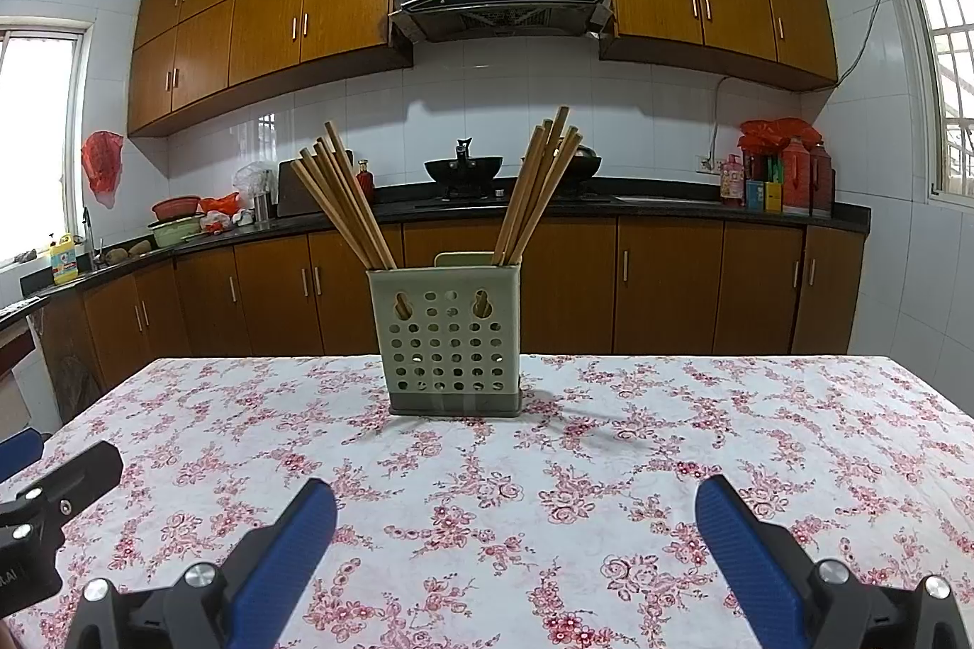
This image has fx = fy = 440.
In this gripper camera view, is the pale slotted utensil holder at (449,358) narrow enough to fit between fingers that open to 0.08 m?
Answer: Nope.
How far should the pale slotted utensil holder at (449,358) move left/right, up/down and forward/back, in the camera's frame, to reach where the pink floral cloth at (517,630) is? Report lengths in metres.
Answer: right: 0.059, then down: 0.142, then back: 0.187
